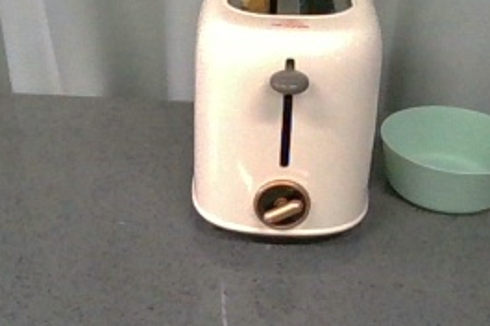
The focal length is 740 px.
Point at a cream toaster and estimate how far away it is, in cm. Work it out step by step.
Pixel: (287, 78)
Edge pixels: (194, 92), (375, 99)
Apparent size = sqrt((375 - 194)^2 + (99 - 92)^2) = 181 px
Real size: about 12.2 cm
Distance from the camera = focal length * real size / apparent size = 740 * 12.2 / 181 = 49.9 cm
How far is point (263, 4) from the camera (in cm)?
53.1
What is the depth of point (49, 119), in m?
0.745
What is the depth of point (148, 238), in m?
0.564
